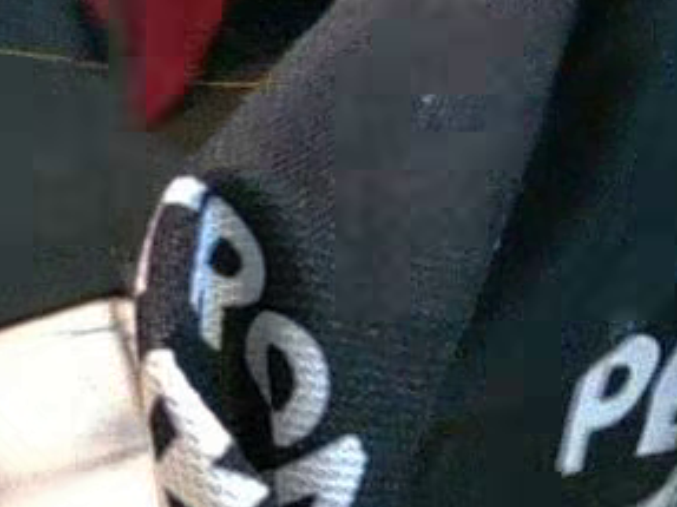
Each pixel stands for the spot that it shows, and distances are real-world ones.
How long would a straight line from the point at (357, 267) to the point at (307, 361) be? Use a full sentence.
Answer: distance from the point at (357, 267) to the point at (307, 361) is roughly 9 millimeters
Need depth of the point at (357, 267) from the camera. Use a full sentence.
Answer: The distance from the camera to the point at (357, 267) comes out to 78 millimeters.
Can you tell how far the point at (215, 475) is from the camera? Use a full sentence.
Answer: From the viewpoint of this photo, the point at (215, 475) is 67 millimeters away.
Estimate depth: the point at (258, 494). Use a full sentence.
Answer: By my estimate, the point at (258, 494) is 67 millimeters from the camera.
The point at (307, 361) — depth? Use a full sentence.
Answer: Looking through the camera, the point at (307, 361) is about 73 millimeters away.
